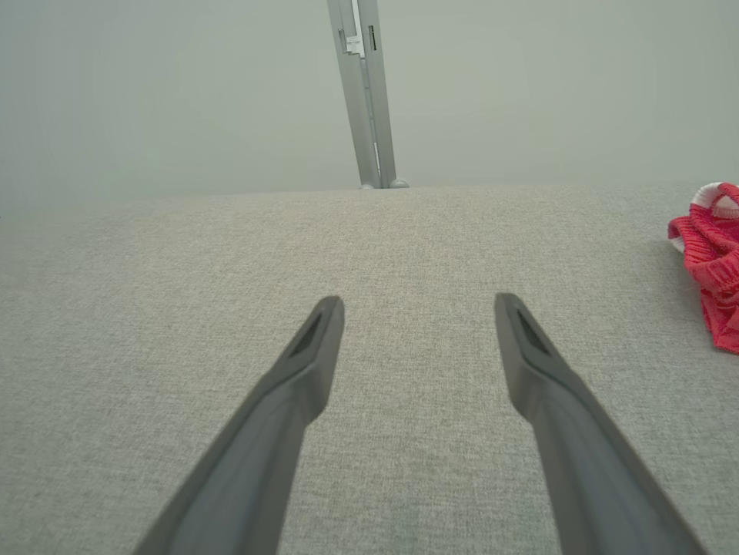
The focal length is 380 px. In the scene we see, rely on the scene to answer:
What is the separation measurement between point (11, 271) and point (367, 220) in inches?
13.50

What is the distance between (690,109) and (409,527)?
2.473 ft

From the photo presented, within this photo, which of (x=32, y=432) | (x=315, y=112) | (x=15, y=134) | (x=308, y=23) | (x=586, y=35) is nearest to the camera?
(x=32, y=432)

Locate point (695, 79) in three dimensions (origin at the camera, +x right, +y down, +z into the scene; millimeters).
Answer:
(512, -314, 536)

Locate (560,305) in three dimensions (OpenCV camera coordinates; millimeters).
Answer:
(120, 18, 229)

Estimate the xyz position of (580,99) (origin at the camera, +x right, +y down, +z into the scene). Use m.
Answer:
(0.349, -0.296, 0.591)

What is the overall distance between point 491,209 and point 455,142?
38.1 cm

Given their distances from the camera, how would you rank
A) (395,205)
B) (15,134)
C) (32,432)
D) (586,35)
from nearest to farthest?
(32,432), (395,205), (586,35), (15,134)

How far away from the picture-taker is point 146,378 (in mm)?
235

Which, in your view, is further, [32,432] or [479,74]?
[479,74]

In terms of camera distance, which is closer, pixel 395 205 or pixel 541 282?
pixel 541 282

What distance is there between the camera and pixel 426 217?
1.142 ft

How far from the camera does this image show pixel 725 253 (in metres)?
0.20

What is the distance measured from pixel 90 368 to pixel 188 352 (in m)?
0.07

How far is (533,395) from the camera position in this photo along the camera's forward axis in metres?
0.08

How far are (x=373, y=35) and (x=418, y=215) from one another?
0.42 m

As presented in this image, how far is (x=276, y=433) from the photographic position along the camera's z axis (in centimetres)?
7.1

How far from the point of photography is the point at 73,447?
0.682 ft

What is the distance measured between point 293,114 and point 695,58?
66.5cm

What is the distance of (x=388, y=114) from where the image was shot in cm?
67.7

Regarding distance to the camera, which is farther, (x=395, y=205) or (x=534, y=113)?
(x=534, y=113)

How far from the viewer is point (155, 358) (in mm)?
246

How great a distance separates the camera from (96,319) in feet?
0.95
